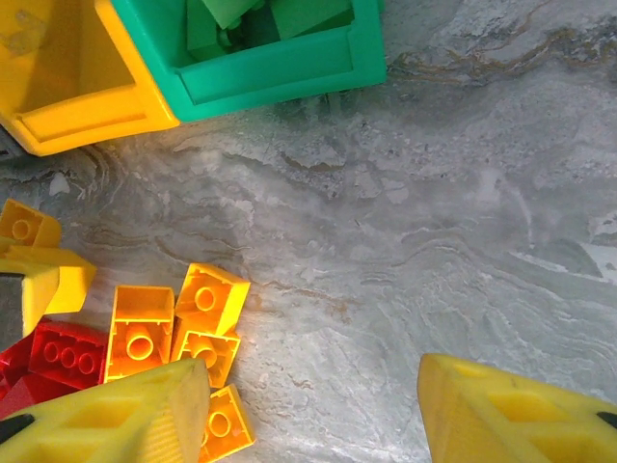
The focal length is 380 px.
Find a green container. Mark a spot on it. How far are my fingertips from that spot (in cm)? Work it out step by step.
Where the fingertips would meet: at (314, 374), depth ~ 9.3 cm
Green container: at (341, 58), depth ~ 18.0 cm
Ahead = object depth - fingertip depth = 18.0 - 9.3 = 8.7 cm
Right of the fingertips ~ 1.4 cm
Down from the fingertips ~ -11.9 cm
Total distance = sqrt(ahead**2 + right**2 + down**2) = sqrt(8.7**2 + 1.4**2 + (-11.9)**2) = 14.8 cm
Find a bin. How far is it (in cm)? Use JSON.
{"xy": [78, 87], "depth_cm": 28.4}
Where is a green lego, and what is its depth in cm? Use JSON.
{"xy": [296, 16], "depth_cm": 19.3}
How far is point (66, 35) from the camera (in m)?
0.278
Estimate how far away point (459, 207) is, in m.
0.192
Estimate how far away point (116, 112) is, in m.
0.223
